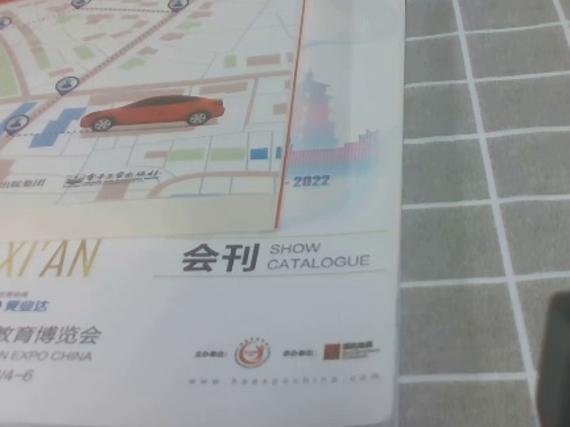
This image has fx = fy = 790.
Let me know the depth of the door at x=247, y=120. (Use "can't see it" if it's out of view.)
can't see it
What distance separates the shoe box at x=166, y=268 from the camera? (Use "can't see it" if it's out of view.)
can't see it
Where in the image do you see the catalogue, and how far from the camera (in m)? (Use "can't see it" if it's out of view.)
x=155, y=200, 0.30 m
